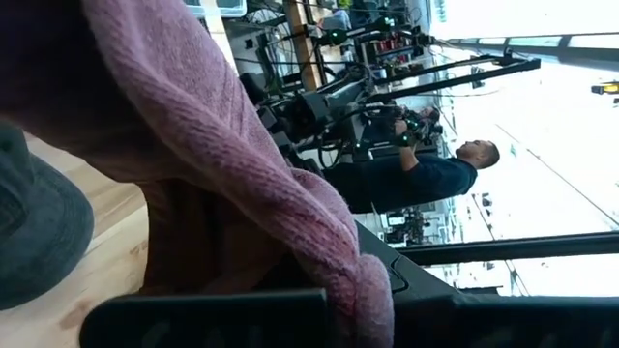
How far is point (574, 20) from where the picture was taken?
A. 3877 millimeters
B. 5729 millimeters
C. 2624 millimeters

C.

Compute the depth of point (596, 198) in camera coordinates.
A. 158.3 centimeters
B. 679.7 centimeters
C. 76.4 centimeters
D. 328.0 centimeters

D.

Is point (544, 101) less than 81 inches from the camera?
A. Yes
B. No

B.

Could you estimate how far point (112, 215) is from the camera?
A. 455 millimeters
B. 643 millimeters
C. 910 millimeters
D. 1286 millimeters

A.

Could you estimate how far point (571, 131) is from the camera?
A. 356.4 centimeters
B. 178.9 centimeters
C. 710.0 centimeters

A.

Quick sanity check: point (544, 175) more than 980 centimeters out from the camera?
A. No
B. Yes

A.

